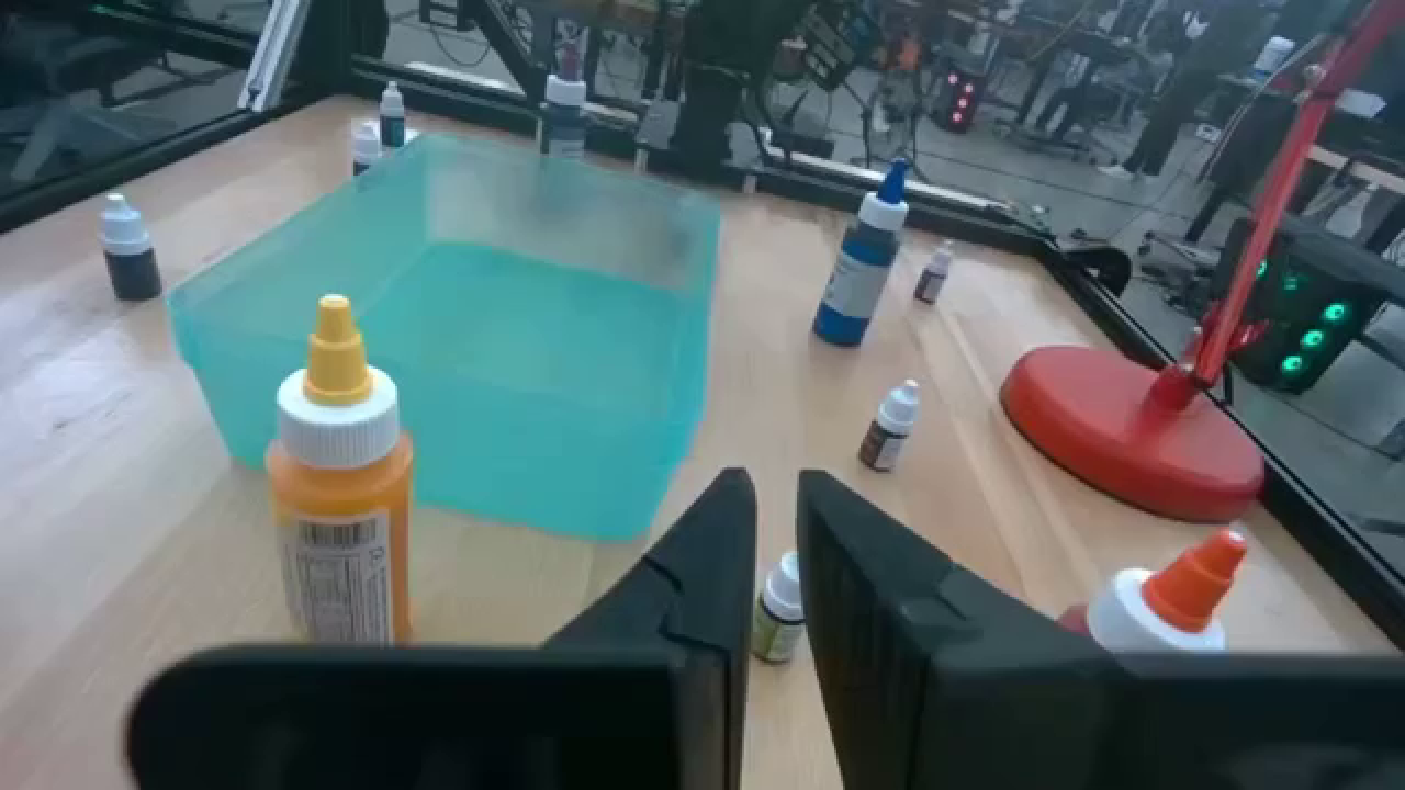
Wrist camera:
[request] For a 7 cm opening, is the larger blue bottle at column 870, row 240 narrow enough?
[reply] yes
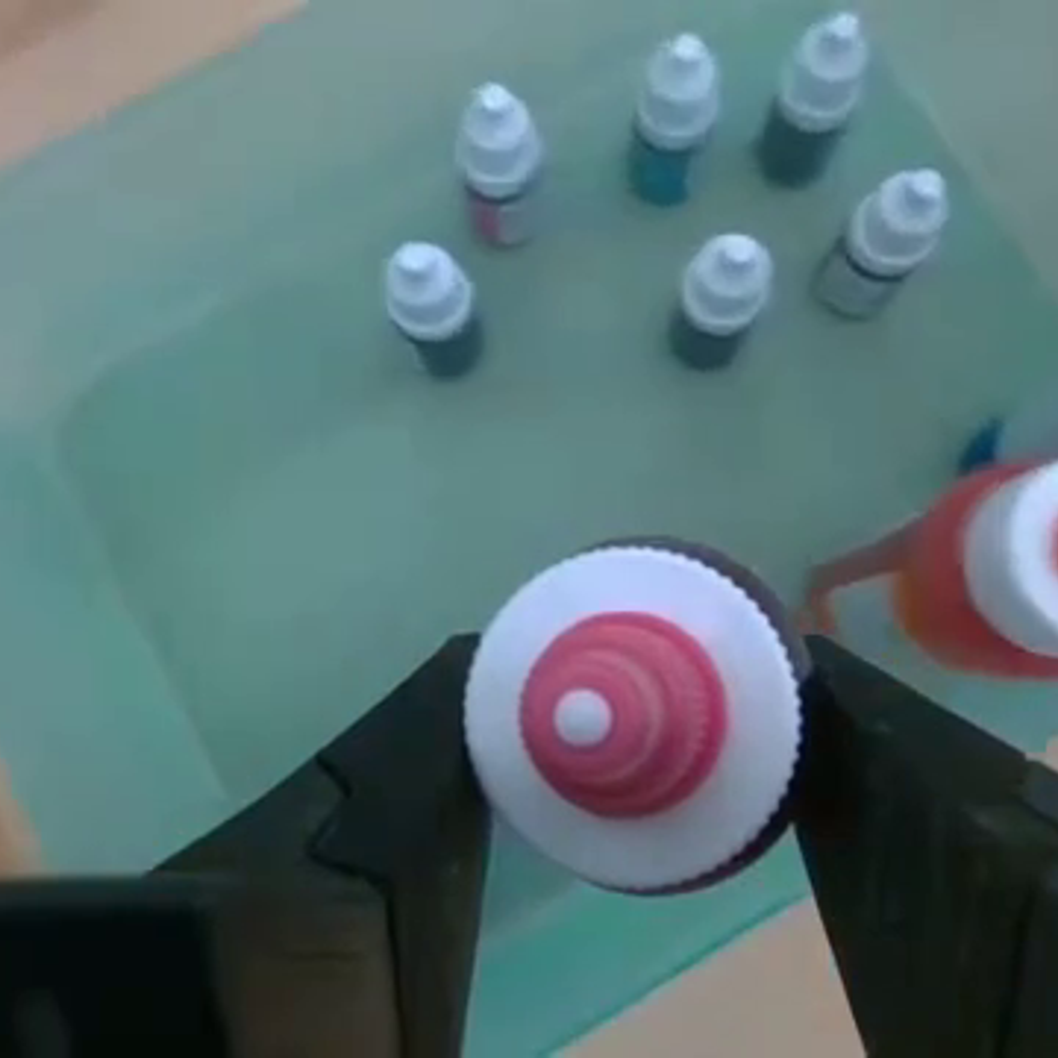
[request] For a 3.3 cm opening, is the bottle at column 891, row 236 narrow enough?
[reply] yes
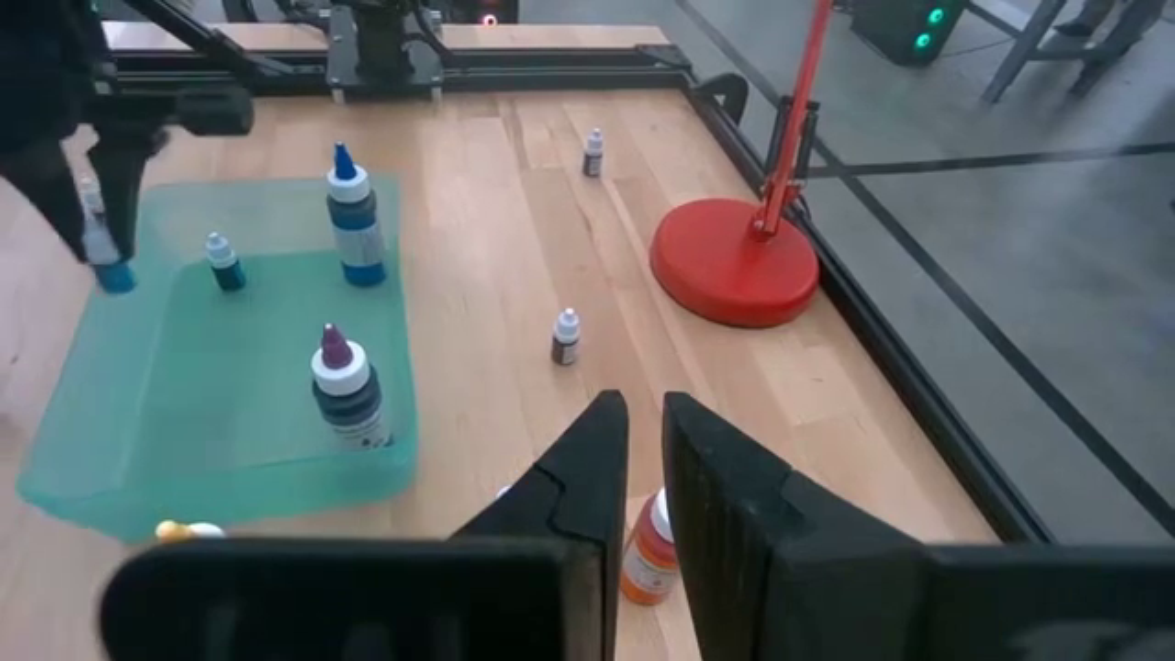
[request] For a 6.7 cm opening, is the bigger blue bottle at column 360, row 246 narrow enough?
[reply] yes
